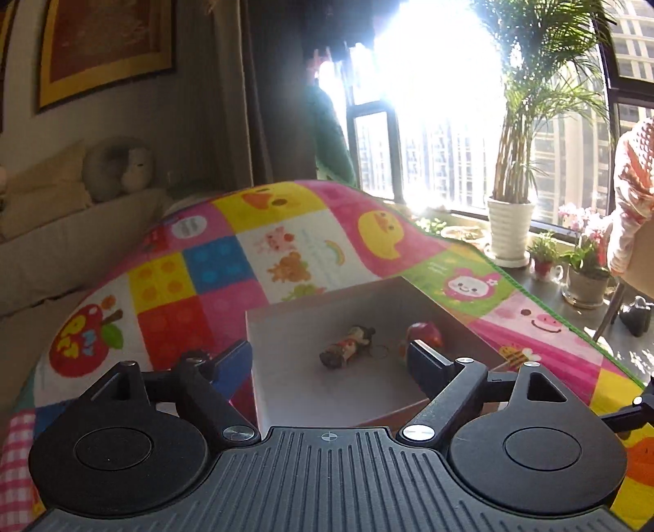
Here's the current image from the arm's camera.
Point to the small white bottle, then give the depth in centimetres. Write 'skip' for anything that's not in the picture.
skip
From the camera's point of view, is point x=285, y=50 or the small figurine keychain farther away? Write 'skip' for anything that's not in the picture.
That would be point x=285, y=50.
